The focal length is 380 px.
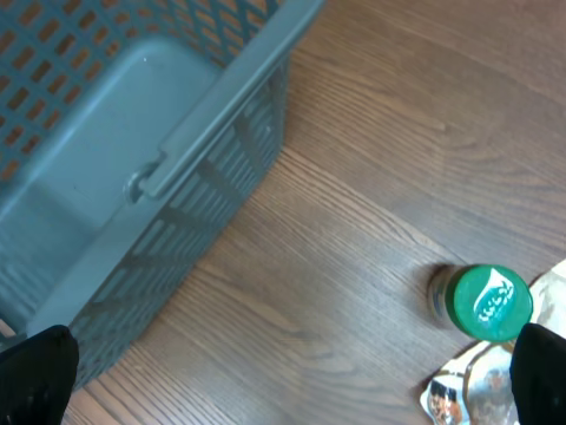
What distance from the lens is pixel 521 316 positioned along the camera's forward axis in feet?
1.04

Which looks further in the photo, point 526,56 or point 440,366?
point 526,56

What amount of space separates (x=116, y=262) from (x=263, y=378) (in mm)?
286

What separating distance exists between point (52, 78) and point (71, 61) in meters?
0.03

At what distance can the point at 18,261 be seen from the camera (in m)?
0.42

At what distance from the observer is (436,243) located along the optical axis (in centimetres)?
41.9

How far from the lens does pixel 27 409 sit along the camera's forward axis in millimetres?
79

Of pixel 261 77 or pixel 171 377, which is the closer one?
pixel 261 77

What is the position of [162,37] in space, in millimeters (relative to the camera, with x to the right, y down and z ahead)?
(-142, -205, 446)

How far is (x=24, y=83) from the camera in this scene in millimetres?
371

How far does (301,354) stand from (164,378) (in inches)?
6.07

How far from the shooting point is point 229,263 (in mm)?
436

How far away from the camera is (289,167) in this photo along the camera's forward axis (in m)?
0.45

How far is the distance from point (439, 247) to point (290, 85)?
25.5cm

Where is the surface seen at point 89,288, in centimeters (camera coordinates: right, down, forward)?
(-8.9, 3.5, 17.5)

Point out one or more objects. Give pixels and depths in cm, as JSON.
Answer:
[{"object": "grey basket", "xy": [80, 141], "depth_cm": 43.8}, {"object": "green-lidded jar", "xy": [488, 300], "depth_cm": 32.1}]

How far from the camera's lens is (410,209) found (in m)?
0.43

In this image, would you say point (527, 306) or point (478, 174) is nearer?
point (527, 306)
